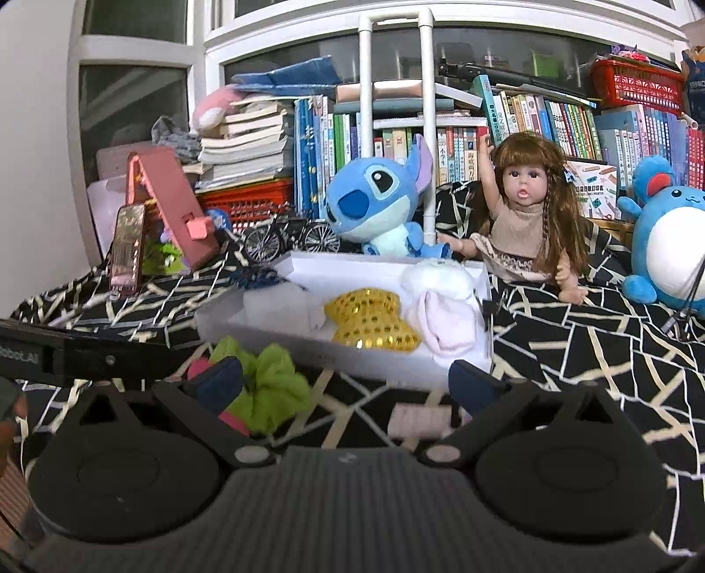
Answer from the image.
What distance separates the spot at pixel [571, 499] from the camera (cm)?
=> Approx. 3.9 cm.
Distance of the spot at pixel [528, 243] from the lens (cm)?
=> Approx. 42.6 cm.
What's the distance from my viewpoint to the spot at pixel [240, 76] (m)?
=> Approx. 0.630 m.
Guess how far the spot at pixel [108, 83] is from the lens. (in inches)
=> Approx. 20.3 in.
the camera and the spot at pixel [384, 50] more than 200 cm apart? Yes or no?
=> No.
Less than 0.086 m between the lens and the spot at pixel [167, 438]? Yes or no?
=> Yes.
